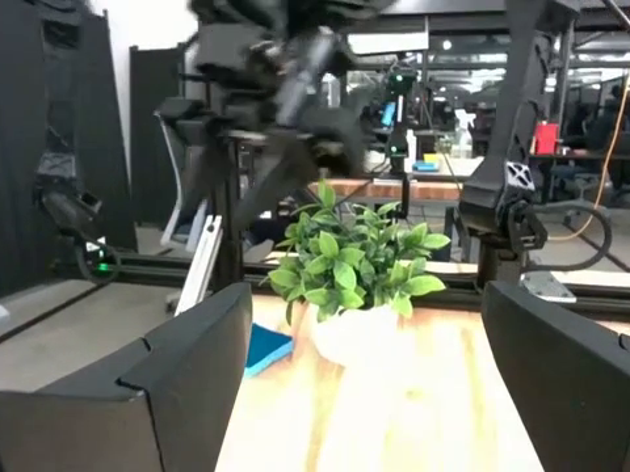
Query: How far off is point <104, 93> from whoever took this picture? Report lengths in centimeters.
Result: 319
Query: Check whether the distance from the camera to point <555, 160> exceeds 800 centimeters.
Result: no
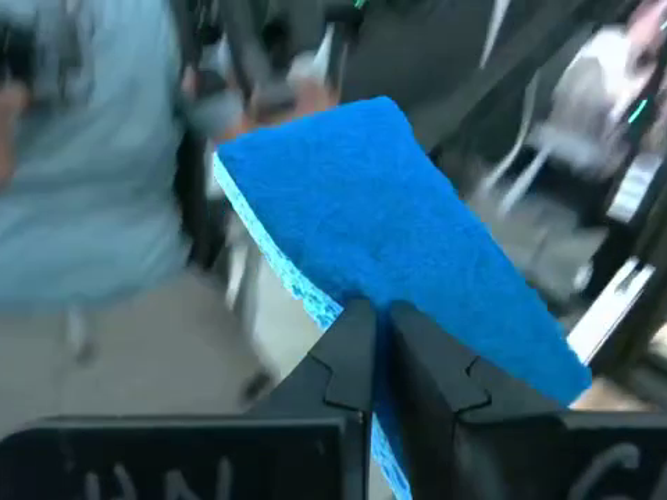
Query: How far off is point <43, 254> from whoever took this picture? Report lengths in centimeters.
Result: 58
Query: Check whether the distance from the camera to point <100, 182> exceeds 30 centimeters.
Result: yes
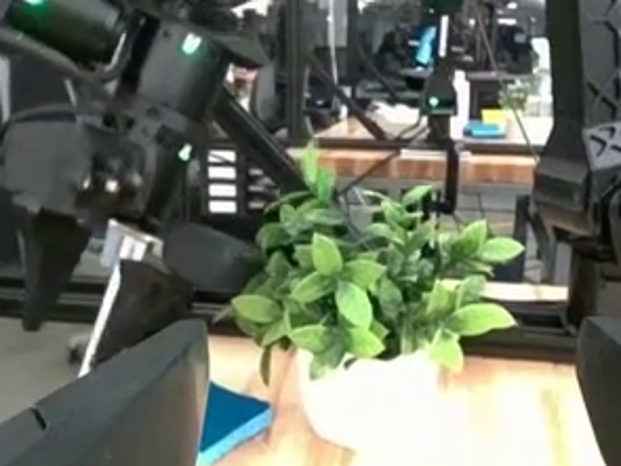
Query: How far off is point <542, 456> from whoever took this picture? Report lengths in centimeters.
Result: 40
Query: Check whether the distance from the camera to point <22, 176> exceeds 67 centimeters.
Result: no
